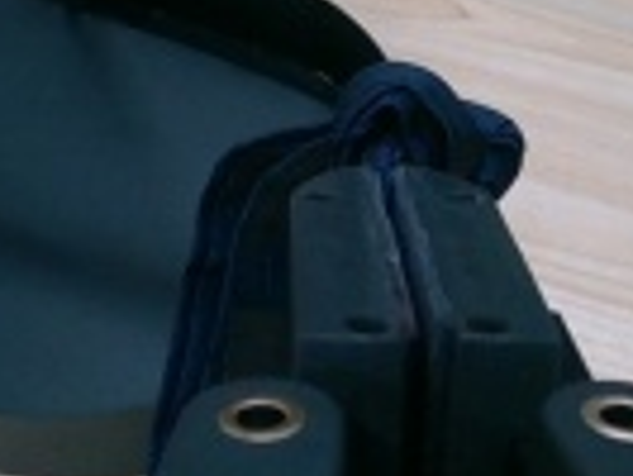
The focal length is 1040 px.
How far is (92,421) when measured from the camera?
20.7 cm

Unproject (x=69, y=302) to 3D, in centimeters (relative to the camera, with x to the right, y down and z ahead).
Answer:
(-6.2, 1.6, 26.0)

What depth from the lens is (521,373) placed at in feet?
0.263

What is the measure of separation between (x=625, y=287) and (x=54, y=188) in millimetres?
154

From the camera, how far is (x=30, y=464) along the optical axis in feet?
0.735

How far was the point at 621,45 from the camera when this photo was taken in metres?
0.314

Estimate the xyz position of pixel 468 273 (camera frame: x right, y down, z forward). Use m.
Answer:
(0.013, 0.003, 0.090)

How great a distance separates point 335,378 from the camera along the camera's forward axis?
0.080 meters

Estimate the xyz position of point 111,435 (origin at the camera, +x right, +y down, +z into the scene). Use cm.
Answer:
(-4.2, 4.0, 21.2)

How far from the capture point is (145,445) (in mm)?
216

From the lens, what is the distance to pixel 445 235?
0.097 m

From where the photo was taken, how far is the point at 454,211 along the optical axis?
105mm

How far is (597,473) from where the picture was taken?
0.220 ft
